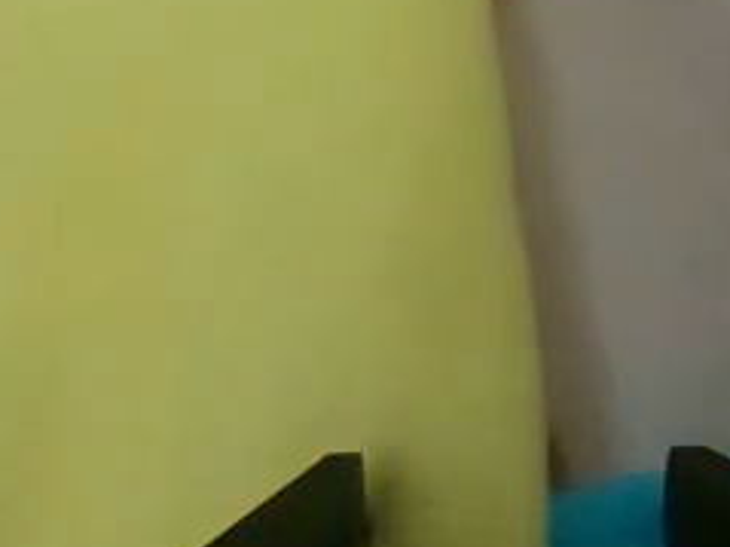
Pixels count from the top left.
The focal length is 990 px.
Depth reading at point (282,258)? Use mm. Return JSON.
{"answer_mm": 142}
In this photo, does point (722,114) lie less than 200 mm from the point the shot was taken from? Return JSON.
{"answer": true}
What's the depth to point (679,285)? Use mm. Return JSON.
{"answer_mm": 121}
Depth to point (25,160), please. Use mm. Return JSON.
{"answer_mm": 166}
Not the pixel distance, the real one: how far is point (71,126) from point (679,285)? Use mm. Return JSON.
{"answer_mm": 99}
